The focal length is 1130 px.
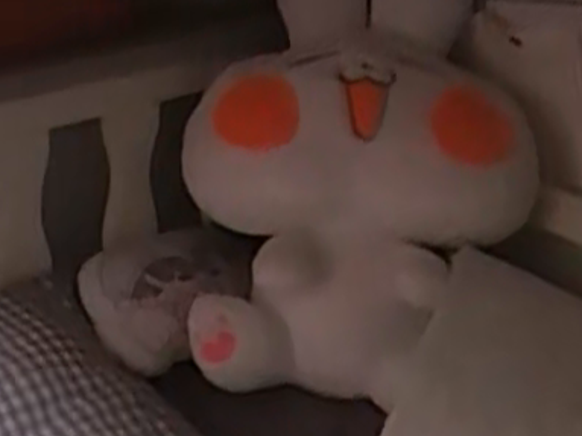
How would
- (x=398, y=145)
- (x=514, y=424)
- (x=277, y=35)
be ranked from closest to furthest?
(x=514, y=424) < (x=398, y=145) < (x=277, y=35)

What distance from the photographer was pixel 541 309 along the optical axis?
1.372 meters

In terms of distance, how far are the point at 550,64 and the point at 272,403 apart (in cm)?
58.6

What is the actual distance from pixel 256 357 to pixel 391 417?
0.220 m

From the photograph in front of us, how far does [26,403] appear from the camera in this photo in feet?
4.297

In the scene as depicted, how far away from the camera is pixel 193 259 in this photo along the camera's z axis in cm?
163.1

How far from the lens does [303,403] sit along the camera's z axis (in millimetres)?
1469

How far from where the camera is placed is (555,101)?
1.566 m

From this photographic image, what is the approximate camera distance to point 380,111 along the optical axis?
143.9 cm

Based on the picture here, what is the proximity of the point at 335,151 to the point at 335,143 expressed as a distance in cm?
1.2

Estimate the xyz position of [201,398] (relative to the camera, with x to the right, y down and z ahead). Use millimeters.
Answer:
(-116, 234, 1461)

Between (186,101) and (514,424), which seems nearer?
(514,424)

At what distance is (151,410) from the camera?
1399 mm

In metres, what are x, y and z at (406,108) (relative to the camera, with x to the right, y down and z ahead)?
(0.145, -0.138, 1.432)

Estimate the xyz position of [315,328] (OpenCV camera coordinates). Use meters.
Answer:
(0.032, 0.146, 1.492)

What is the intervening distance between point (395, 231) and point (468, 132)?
16.8 cm

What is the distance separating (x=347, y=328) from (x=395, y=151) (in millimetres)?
243

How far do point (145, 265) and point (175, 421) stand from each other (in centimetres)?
27.8

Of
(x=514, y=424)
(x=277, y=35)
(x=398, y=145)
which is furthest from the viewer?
(x=277, y=35)

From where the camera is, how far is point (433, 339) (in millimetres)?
1379

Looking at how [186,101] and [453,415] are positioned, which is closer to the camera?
[453,415]

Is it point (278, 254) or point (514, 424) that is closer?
point (514, 424)

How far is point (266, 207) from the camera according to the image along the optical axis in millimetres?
1513
